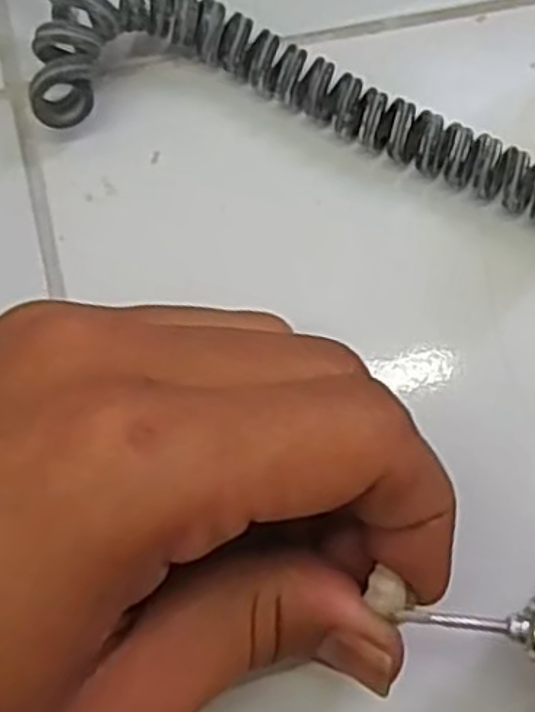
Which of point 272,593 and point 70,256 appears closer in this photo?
point 272,593

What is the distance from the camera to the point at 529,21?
24.3 cm

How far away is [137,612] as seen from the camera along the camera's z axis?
174 mm

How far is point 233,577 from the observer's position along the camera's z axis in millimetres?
180

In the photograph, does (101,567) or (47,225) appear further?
(47,225)

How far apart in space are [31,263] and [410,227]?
95 millimetres

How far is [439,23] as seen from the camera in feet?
0.791

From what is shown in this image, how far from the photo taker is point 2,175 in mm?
226

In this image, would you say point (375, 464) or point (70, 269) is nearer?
point (375, 464)

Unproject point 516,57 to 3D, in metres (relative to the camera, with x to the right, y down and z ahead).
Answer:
(0.071, -0.085, 0.240)

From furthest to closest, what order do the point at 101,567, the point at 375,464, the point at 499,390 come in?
the point at 499,390 → the point at 375,464 → the point at 101,567

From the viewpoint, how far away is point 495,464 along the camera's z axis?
21.8cm

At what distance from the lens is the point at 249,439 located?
0.150 metres

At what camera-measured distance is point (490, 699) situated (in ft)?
0.684

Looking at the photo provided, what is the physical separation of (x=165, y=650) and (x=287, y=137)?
128 mm

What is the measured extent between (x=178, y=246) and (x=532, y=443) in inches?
3.98

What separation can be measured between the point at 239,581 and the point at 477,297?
0.310 ft

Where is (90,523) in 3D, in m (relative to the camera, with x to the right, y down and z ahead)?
(-0.025, 0.024, 0.138)

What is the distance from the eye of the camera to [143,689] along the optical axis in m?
0.165

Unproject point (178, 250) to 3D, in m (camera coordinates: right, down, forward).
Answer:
(-0.022, -0.027, 0.228)

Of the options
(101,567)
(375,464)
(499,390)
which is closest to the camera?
(101,567)

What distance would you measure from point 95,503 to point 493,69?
0.552 feet

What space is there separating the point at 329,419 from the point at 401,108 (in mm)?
101
